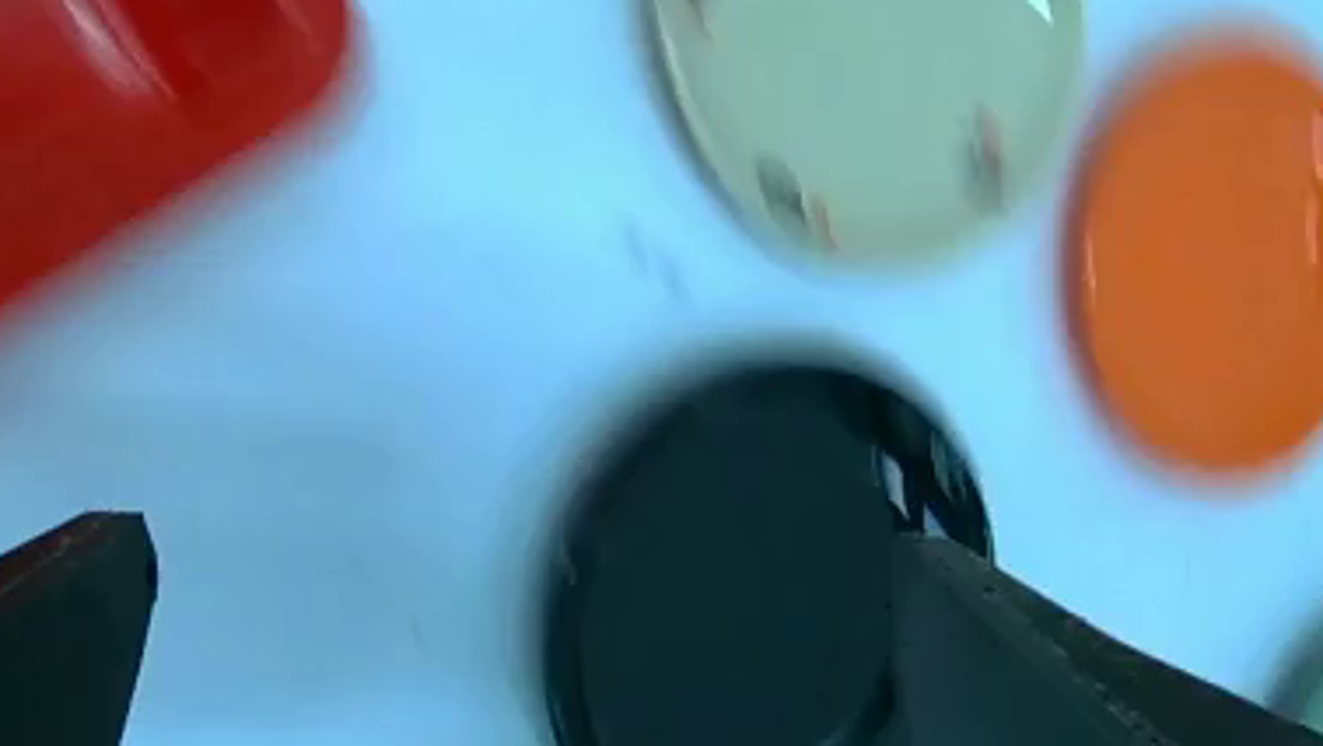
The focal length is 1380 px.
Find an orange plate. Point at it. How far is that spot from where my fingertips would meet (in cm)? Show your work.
Where the fingertips would meet: at (507, 555), depth: about 14.9 cm
Orange plate: at (1230, 197), depth: about 45.8 cm
Ahead = object depth - fingertip depth = 45.8 - 14.9 = 30.9 cm
Right of the fingertips: about 22.9 cm
Down from the fingertips: about -8.5 cm
Distance = sqrt(ahead^2 + right^2 + down^2) = sqrt(30.9^2 + 22.9^2 + (-8.5)^2) = 39.4 cm
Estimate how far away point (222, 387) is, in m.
0.310
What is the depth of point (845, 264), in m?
0.391
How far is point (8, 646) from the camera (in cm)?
11.5
